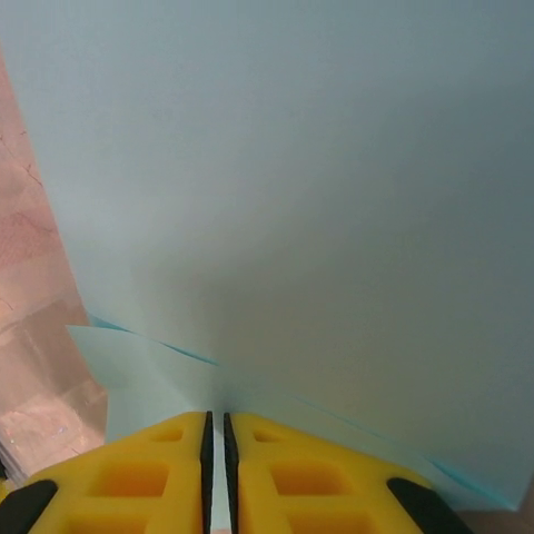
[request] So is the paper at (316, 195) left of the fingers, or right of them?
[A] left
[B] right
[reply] B
